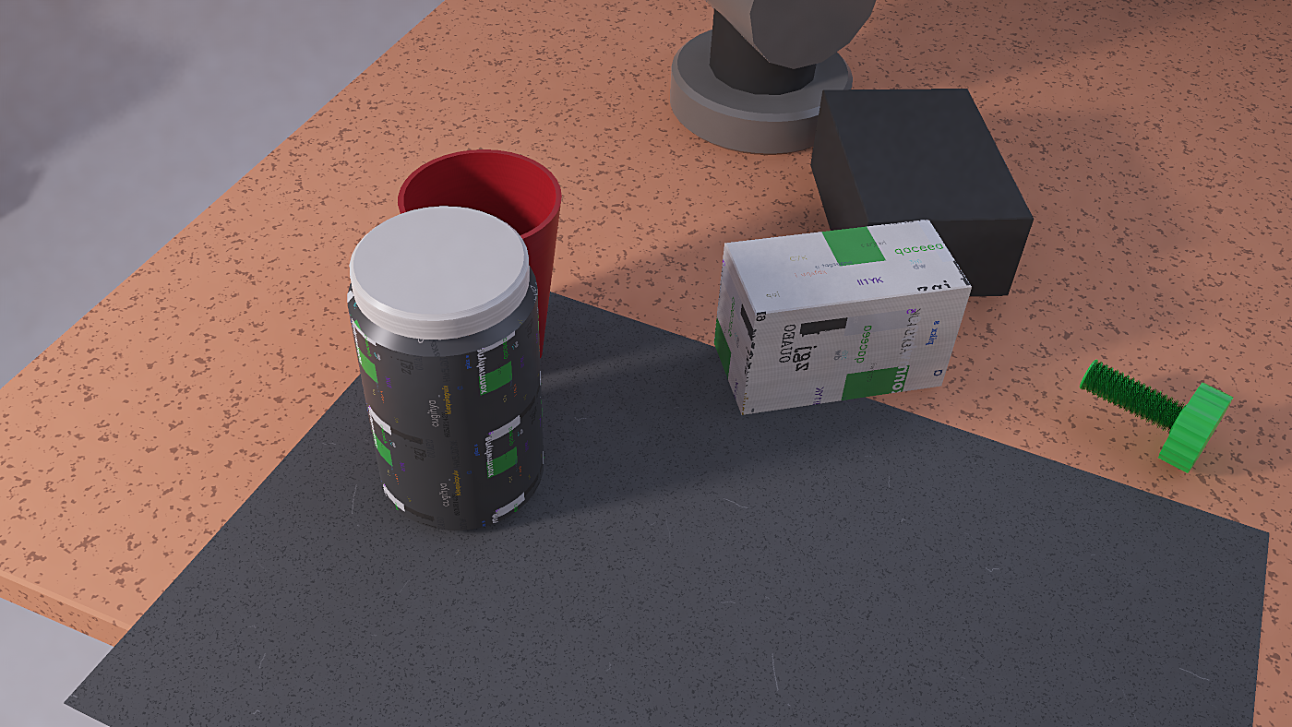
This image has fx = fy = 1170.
i need the depth for the bolt @ <1161, 411>
Answer in centimetres. No need to be exact. Tell me briefly.
The bolt @ <1161, 411> lies at roughly 65cm from the camera.
i need the depth for the jar @ <449, 364>
Answer in centimetres. No need to be exact. Tell me briefly.
The jar @ <449, 364> lies at roughly 52cm from the camera.
i need the depth for the box @ <837, 315>
Answer in centimetres. No need to be exact. Tell me briefly.
The box @ <837, 315> lies at roughly 63cm from the camera.
